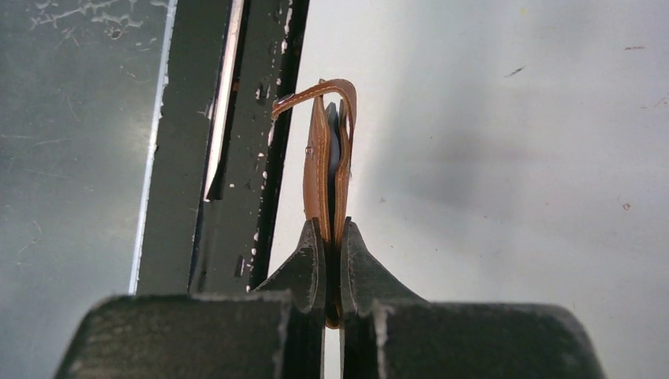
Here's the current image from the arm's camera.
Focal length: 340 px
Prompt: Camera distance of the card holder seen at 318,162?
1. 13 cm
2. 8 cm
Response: 1. 13 cm

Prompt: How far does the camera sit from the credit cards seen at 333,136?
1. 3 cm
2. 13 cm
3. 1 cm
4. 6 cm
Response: 2. 13 cm

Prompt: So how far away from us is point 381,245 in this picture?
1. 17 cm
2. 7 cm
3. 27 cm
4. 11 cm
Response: 3. 27 cm

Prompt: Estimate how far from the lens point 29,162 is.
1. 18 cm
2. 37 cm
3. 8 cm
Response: 2. 37 cm

